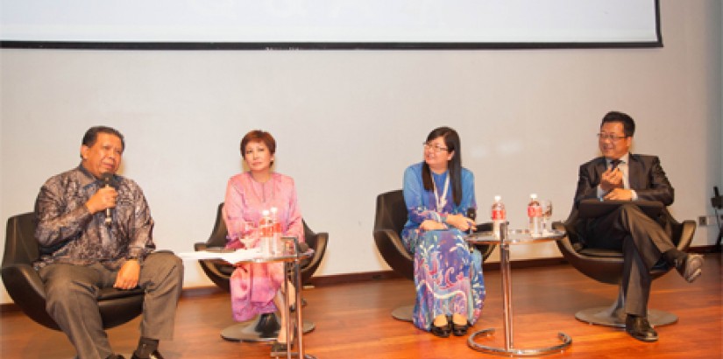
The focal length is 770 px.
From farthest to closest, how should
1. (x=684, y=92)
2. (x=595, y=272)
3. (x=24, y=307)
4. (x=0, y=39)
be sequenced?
(x=684, y=92)
(x=0, y=39)
(x=595, y=272)
(x=24, y=307)

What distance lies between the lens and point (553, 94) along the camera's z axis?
686 centimetres

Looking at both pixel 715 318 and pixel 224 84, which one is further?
pixel 224 84

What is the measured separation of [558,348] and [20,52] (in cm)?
439

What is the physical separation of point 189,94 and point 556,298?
321cm

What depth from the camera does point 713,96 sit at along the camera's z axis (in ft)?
23.8

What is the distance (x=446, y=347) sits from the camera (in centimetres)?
427

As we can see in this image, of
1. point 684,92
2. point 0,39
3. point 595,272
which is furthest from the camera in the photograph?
point 684,92

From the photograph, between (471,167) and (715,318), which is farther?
(471,167)

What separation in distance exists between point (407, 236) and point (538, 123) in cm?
239

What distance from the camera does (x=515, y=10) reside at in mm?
6703

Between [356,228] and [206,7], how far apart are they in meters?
2.18

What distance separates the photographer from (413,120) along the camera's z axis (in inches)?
258

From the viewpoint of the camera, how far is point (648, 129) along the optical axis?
709cm

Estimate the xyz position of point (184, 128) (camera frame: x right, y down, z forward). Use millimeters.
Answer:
(-1400, -405, 6059)

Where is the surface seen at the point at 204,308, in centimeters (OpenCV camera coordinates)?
(-115, 95, 564)

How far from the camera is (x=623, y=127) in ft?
16.0

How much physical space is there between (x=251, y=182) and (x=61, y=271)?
1280 mm

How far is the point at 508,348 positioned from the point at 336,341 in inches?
40.1

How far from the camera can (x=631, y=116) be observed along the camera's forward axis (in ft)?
23.0

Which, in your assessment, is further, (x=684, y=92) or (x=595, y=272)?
(x=684, y=92)

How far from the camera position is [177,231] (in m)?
6.10

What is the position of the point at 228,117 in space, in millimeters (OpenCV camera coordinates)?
(-1066, -494, 6133)
